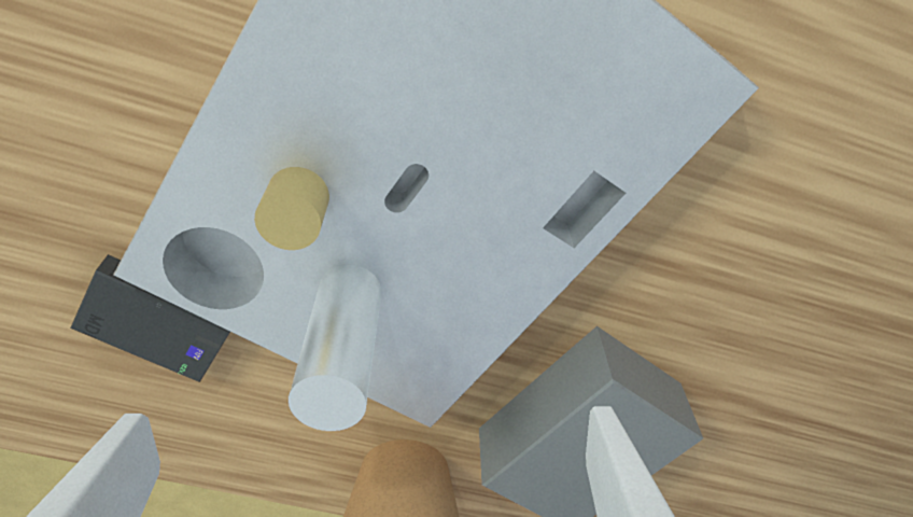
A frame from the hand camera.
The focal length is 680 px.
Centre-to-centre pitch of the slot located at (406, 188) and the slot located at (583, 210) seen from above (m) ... 0.068
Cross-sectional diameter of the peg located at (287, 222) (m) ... 0.023
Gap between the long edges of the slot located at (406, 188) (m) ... 0.009
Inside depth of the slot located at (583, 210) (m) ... 0.018
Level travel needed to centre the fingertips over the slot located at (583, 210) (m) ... 0.070
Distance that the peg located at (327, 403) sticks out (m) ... 0.064
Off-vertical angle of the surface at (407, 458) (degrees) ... 10
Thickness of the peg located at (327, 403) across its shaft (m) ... 0.026
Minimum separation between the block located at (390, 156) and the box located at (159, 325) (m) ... 0.012
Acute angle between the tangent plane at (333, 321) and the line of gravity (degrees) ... 0
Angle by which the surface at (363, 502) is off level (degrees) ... 80
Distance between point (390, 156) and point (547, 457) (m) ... 0.163
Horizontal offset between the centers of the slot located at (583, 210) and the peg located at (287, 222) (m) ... 0.108
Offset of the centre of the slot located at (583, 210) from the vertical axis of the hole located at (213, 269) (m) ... 0.148
